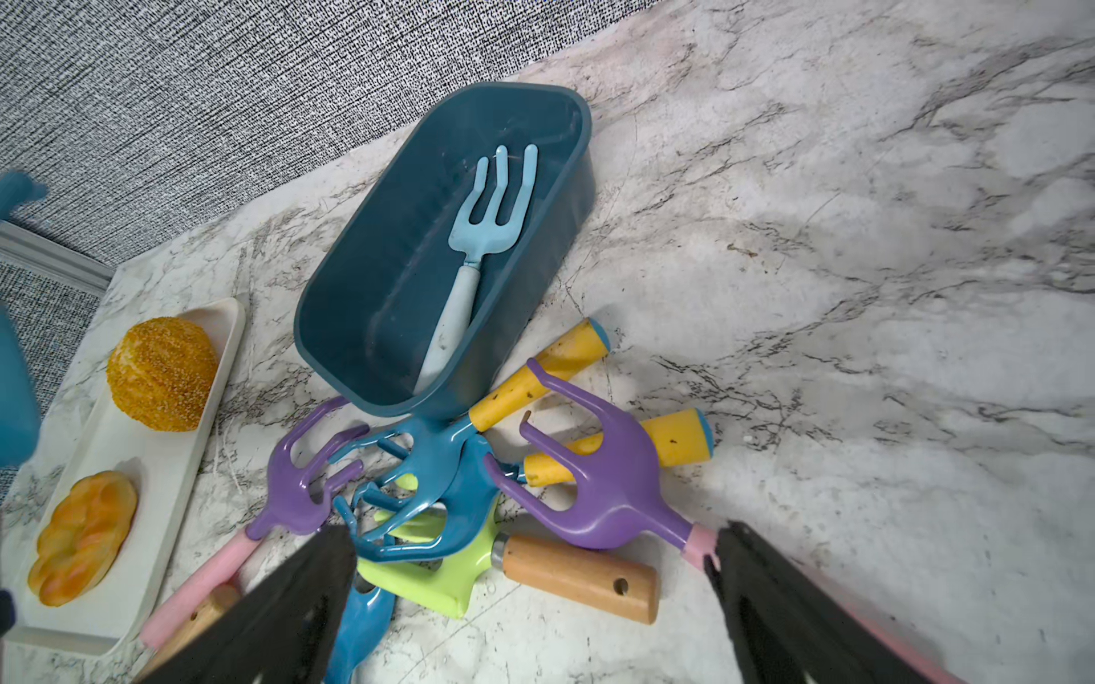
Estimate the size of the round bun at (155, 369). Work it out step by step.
Real span: about 10.4 cm
Edge pixels: (111, 355), (209, 388)
Apparent span = sqrt((209 - 111)^2 + (388 - 355)^2) = 103 px
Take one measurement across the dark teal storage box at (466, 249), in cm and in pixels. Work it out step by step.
Real span: about 16.5 cm
Edge pixels: (368, 193), (543, 294)
Apparent span = sqrt((543 - 368)^2 + (294 - 193)^2) = 202 px
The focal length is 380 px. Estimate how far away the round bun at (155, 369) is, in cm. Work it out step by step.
Distance from the camera = focal length * real span / apparent span = 380 * 10.4 / 103 = 38.4 cm
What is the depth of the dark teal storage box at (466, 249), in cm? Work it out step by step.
Distance from the camera = focal length * real span / apparent span = 380 * 16.5 / 202 = 31.0 cm
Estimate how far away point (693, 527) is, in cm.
18.2
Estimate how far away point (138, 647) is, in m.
0.307
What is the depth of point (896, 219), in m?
0.221
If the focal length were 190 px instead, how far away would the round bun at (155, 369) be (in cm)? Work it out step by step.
Distance from the camera = focal length * real span / apparent span = 190 * 10.4 / 103 = 19.2 cm
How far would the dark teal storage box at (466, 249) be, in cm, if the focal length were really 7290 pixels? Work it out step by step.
Distance from the camera = focal length * real span / apparent span = 7290 * 16.5 / 202 = 595.5 cm
